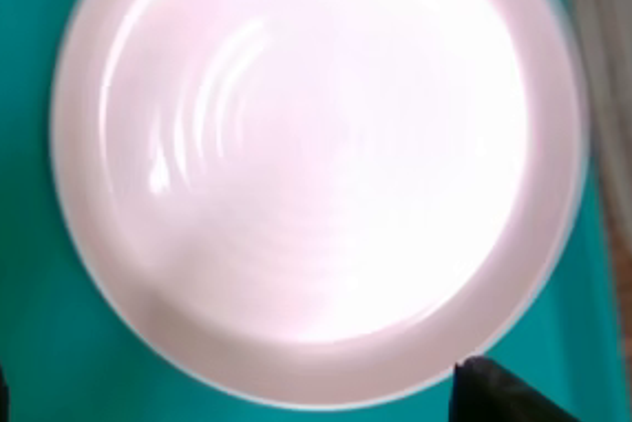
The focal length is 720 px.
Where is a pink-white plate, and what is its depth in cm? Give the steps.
Position in the image: (319, 111)
Edge pixels: (54, 128), (584, 128)
Apparent size = 584 - 54 = 530 px
Physical size ≈ 18.5 cm
Distance = focal length × physical size / apparent size = 720 × 18.5 / 530 = 25.1 cm
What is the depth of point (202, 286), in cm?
24.3
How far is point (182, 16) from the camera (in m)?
0.239
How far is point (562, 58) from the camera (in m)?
0.257
